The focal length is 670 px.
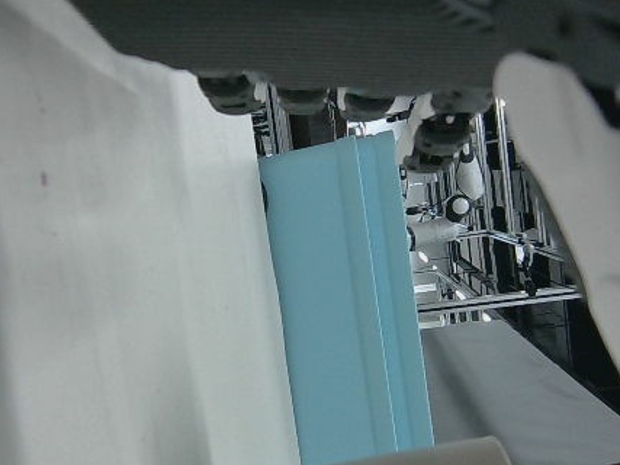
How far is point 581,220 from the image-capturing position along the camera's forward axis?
0.08m

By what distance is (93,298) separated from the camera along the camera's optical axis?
6.85 inches

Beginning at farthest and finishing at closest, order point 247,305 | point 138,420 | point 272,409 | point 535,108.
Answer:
point 272,409
point 247,305
point 138,420
point 535,108

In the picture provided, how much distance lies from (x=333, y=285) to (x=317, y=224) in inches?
2.19

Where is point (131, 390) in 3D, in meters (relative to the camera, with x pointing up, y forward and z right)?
(-0.046, 0.193, -0.052)

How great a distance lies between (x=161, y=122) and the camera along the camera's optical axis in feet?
0.88

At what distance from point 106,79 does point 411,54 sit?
14.2 cm

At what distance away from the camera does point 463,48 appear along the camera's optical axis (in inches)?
3.47

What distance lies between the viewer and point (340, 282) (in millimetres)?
592

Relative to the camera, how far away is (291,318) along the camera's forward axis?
596 mm

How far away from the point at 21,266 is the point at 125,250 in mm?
66

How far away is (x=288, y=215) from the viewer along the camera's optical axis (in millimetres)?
595

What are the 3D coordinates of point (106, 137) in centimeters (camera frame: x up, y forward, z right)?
(2.8, 20.2, -6.1)

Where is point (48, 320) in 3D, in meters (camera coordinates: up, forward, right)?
(-0.019, 0.147, -0.058)

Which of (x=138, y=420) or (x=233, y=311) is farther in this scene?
(x=233, y=311)

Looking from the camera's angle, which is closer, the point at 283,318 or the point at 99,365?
the point at 99,365

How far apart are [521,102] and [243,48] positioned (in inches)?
1.49

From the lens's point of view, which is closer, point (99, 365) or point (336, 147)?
point (99, 365)

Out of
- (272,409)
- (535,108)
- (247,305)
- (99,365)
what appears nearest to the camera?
(535,108)

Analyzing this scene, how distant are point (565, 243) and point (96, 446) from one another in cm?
12.6

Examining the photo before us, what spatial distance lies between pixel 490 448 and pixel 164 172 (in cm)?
15.6

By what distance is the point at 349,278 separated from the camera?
59.1cm

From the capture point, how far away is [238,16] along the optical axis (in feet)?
0.28
